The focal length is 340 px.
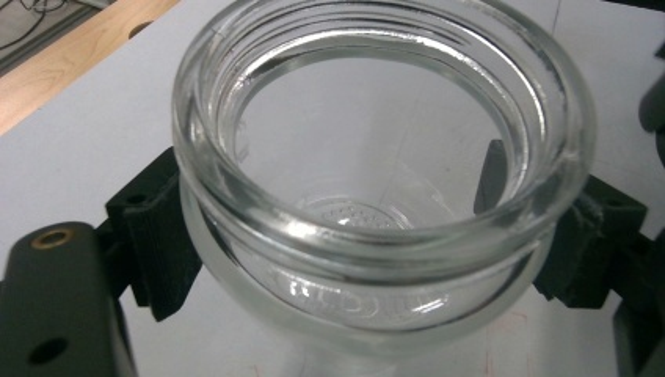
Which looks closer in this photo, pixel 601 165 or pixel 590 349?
pixel 590 349

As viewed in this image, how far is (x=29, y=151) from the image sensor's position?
266 millimetres

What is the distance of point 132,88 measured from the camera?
0.306 metres

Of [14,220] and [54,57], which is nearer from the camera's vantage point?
[14,220]

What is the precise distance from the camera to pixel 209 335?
0.647 feet

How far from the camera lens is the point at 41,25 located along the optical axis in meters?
1.617

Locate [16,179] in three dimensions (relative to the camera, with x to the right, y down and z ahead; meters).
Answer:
(-0.235, -0.007, 0.252)

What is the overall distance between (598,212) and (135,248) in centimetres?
9.9

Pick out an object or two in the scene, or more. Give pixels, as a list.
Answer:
- open glass jar (377, 195)

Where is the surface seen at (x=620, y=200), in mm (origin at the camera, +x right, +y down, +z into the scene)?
(62, 2, 73)

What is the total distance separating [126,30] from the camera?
0.390m

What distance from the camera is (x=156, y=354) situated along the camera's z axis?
19.1cm

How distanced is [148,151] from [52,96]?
0.384 feet

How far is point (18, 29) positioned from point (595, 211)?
2287 mm

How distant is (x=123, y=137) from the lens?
0.276 metres

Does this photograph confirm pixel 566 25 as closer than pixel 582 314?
No

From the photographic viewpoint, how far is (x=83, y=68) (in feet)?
1.167
